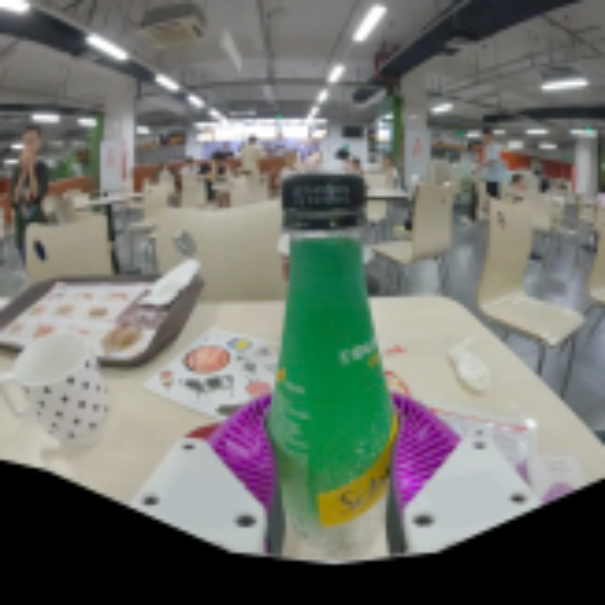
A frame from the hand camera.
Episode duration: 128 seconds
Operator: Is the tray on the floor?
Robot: No, the tray is on the table.
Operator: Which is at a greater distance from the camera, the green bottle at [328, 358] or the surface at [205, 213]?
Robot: The surface at [205, 213].
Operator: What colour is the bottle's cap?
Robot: Black
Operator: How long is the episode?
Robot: 128 seconds
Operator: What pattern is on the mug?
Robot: Dark polka dots
